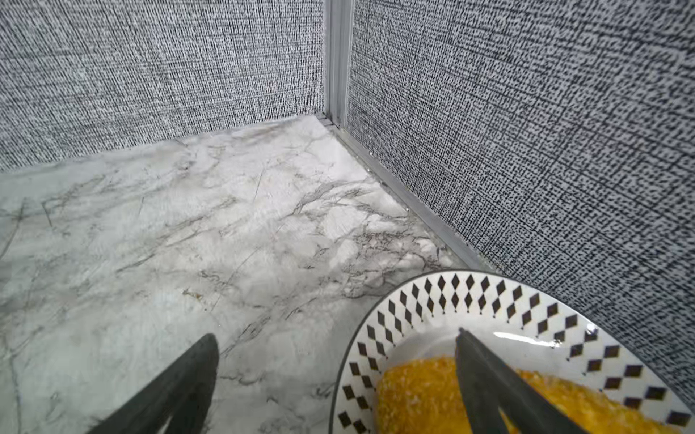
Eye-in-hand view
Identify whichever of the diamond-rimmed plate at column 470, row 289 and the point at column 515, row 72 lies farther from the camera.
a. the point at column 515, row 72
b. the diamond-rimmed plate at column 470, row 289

a

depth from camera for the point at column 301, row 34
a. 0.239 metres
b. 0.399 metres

b

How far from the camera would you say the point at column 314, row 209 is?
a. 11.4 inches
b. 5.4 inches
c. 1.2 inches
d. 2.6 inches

a

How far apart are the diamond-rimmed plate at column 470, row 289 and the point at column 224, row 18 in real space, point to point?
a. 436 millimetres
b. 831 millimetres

a

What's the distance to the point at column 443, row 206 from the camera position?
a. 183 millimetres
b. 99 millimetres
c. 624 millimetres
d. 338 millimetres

d

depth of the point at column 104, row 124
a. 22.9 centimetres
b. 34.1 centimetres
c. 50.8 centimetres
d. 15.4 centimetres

b

